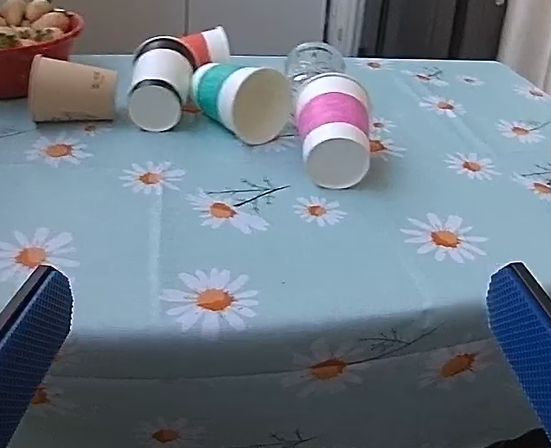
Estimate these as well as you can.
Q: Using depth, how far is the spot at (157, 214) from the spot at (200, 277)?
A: Around 8.0 centimeters, point to point.
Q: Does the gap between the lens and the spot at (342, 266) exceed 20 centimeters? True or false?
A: True.
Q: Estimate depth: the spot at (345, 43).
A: About 171.7 centimeters.
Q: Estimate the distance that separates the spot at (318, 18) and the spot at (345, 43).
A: Just about 17.7 centimeters.
